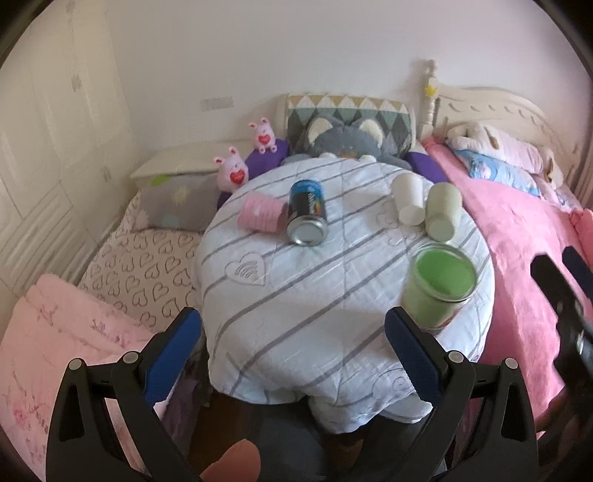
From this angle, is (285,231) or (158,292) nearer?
(285,231)

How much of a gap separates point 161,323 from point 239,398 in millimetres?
554

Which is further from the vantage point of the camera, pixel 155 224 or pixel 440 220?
pixel 155 224

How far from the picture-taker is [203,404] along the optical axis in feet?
2.26

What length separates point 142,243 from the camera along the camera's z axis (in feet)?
3.39

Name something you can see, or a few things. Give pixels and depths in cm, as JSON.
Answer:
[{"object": "soft striped quilt", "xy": [297, 297], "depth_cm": 29.9}]

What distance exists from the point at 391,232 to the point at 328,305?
18.5 cm

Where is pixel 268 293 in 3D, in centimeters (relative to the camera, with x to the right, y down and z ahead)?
(-3.1, 6.8, 30.6)

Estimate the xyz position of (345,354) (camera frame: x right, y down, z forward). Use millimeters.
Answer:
(63, 129, 240)

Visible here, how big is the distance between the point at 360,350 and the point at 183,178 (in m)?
1.23

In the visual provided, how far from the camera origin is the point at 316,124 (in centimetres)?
99.7

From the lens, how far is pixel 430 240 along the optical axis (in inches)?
14.00

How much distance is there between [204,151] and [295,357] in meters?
1.49

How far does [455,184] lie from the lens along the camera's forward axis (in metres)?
0.77

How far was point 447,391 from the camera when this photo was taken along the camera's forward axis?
0.158ft

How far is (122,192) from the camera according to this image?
1.54 meters

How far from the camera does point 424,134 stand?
1066 millimetres

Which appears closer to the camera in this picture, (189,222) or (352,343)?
(352,343)
